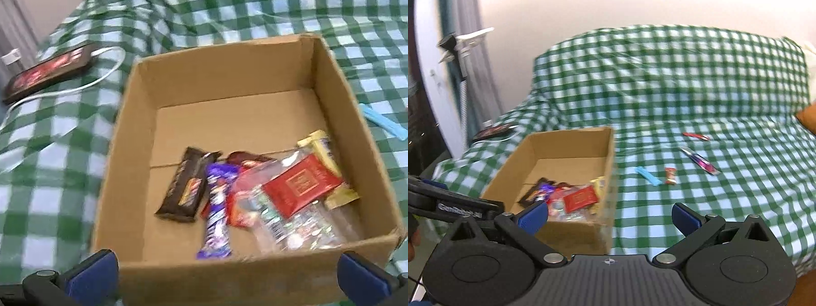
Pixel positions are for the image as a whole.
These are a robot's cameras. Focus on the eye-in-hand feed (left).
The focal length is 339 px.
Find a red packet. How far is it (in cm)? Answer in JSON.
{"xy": [303, 184], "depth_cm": 38.1}
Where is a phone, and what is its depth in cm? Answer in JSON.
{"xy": [50, 72], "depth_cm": 43.1}
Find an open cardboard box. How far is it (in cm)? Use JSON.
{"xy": [348, 104], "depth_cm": 37.2}
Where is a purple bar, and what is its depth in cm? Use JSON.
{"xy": [218, 217], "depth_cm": 37.2}
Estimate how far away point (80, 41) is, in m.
0.51
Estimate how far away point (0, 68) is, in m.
0.70
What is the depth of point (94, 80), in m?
0.44
